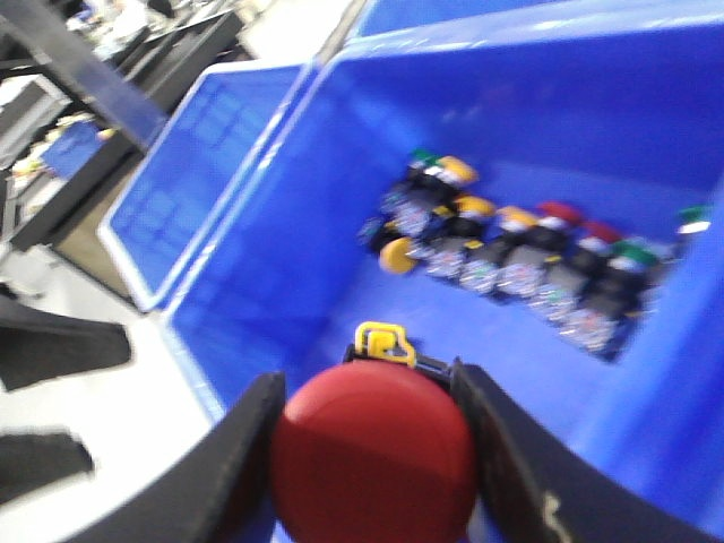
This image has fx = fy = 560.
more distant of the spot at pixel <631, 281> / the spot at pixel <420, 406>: spot at pixel <631, 281>
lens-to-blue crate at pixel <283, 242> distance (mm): 571
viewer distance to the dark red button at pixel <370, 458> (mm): 93
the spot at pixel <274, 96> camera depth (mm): 800
